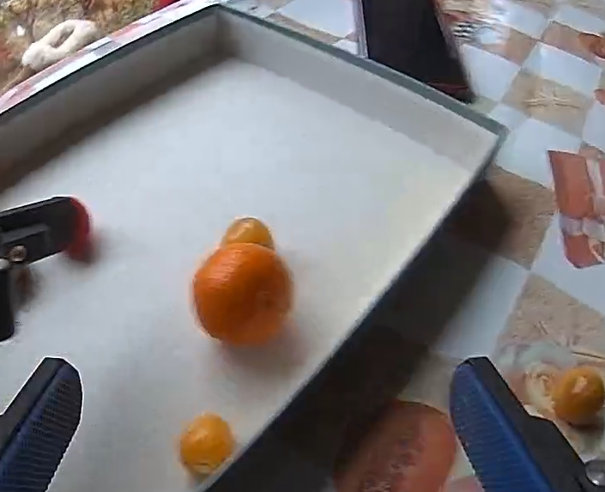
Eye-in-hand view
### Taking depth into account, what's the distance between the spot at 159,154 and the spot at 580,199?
23.8cm.

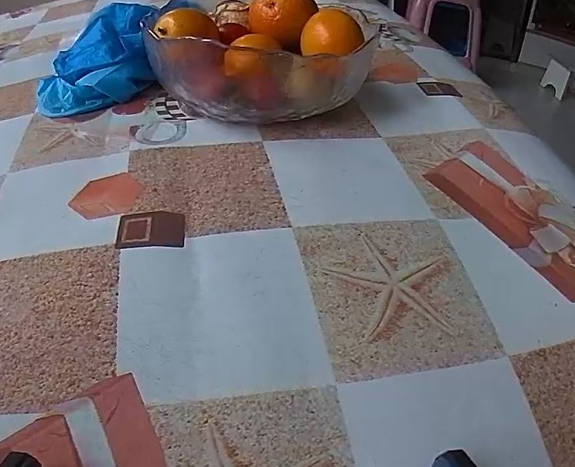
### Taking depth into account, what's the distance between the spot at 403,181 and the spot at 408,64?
14.6cm.

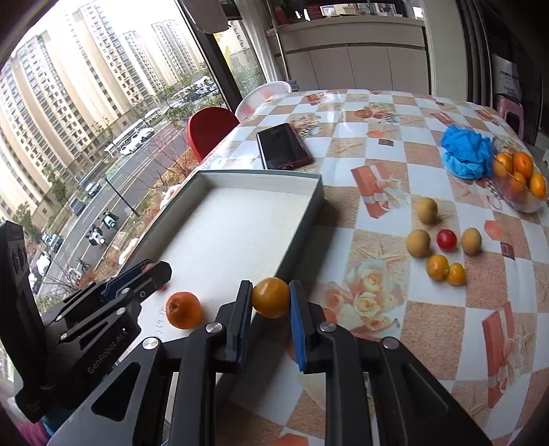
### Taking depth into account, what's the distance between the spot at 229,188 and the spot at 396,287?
26.5cm.

